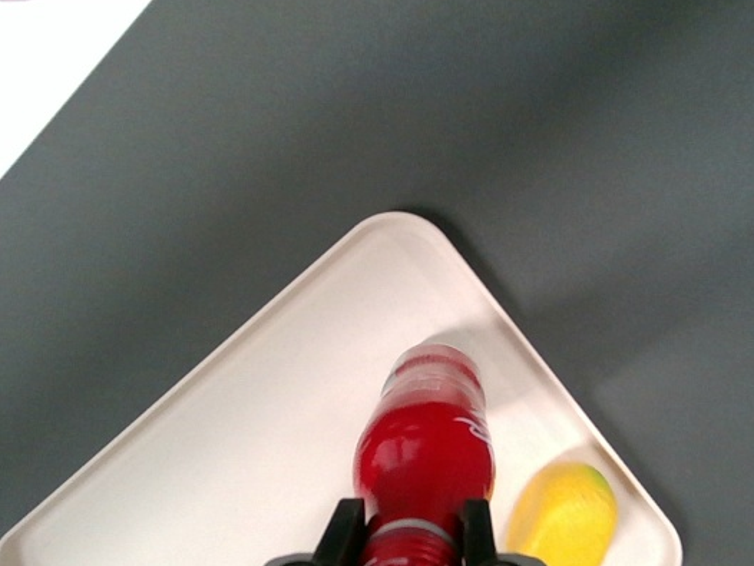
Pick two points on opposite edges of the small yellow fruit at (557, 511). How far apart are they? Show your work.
Physical span: about 5.1 cm
Opposite edges: (524, 487), (608, 548)
Span in pixels = sqrt((608 - 524)^2 + (548 - 487)^2) = 104 px
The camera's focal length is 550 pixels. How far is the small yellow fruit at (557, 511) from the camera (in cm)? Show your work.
Distance = focal length * physical span / span in pixels = 550 * 5.1 / 104 = 27.0 cm
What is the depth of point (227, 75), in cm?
29.0
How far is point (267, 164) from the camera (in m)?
0.296
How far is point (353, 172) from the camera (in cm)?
29.2
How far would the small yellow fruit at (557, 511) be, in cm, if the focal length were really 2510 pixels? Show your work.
Distance = focal length * physical span / span in pixels = 2510 * 5.1 / 104 = 123.1 cm
